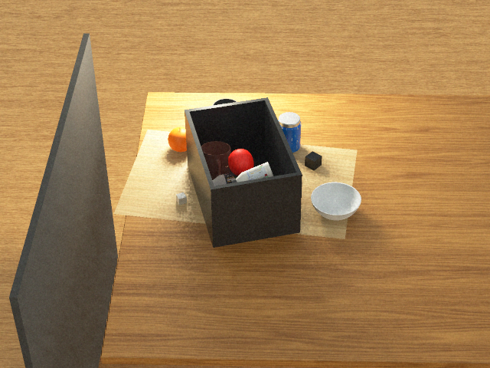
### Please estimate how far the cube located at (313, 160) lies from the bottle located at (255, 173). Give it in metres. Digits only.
0.35

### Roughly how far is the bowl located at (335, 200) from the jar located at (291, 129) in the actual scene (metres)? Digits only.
0.28

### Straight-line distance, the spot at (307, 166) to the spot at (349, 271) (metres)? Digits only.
0.47

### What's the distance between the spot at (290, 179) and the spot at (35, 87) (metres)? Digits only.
2.47

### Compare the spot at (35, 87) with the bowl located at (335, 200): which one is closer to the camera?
bowl located at (335, 200)

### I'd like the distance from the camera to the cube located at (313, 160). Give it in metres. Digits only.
3.12

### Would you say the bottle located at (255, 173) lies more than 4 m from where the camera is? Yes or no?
no

